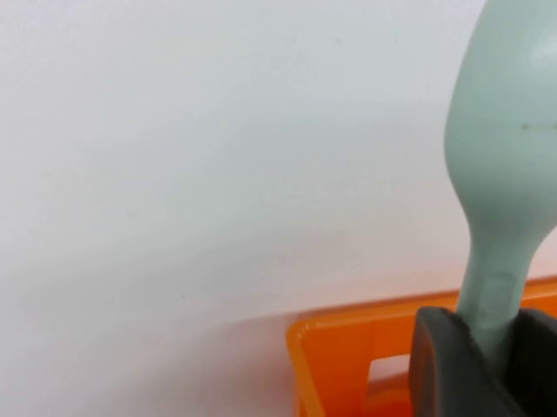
<question>From the camera, how far is the surface at x=450, y=360?
[1] 1.8in
[2] 3.4in</question>
<answer>[2]</answer>
<question>Camera-wise, the surface at x=428, y=344 or the surface at x=405, y=281, which is closer?
[1] the surface at x=405, y=281
[2] the surface at x=428, y=344</question>
<answer>[2]</answer>
<question>distance camera the surface at x=344, y=263
[1] 9.6in
[2] 2.6in
[3] 5.0in
[4] 18.3in</question>
<answer>[1]</answer>
